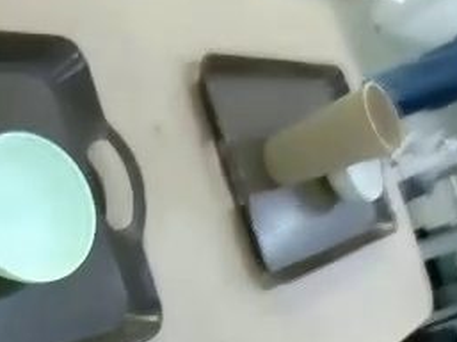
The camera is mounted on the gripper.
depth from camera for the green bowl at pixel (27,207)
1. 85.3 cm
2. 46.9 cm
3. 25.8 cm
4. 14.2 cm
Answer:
2
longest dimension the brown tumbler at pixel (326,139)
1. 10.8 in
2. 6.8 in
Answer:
2
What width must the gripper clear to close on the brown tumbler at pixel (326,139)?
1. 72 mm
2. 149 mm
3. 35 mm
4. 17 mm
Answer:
1
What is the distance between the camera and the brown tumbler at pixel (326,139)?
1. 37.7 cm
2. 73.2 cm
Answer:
2
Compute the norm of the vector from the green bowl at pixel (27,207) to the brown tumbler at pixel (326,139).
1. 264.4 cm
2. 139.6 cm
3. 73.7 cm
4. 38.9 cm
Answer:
4
